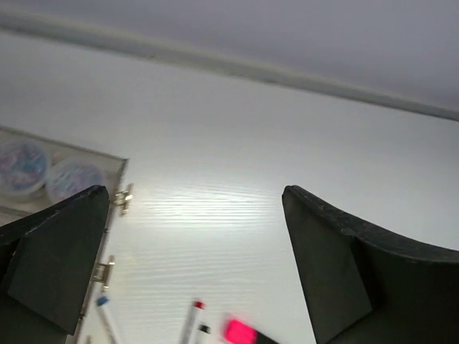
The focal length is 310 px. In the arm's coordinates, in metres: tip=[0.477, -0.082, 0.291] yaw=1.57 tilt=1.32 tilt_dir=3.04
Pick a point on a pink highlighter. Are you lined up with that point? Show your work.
Pink highlighter: pixel (239, 332)
Going straight down, the gripper lands at: (123, 253)
Gap right in the image ≈ 0.149 m
Gap up in the image ≈ -0.090 m
Image right, in the arm's axes = (cos(yaw), sin(yaw)) = (cos(1.57), sin(1.57)) = (0.001, 1.000)
Image up, in the arm's axes = (-sin(yaw), cos(yaw)) = (-1.000, 0.001)
Move = gap right × image right + gap up × image up = 0.149 × (0.001, 1.000) + (-0.090) × (-1.000, 0.001) = (0.090, 0.149) m
Goal = tip + move = (0.477, -0.082) + (0.090, 0.149) = (0.567, 0.067) m
Distance to move = √(0.090² + 0.149²) = 0.174 m
Lined up (within 0.02 m)? 0.174 ≥ 0.02, so no
